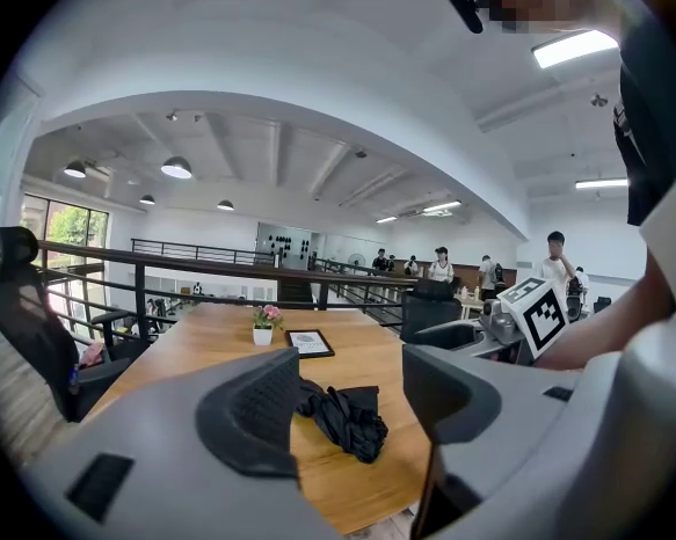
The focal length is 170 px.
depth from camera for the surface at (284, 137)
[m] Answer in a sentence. Looking through the camera, the surface at (284, 137) is about 3.290 m away.
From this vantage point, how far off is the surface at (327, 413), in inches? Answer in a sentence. Seen from the camera, the surface at (327, 413) lies at a depth of 11.4 in.
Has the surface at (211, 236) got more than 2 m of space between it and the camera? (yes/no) yes
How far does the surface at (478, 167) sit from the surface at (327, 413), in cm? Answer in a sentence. Measured in 3D, the distance from the surface at (327, 413) to the surface at (478, 167) is 296.1 cm.
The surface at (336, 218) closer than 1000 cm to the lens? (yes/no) yes
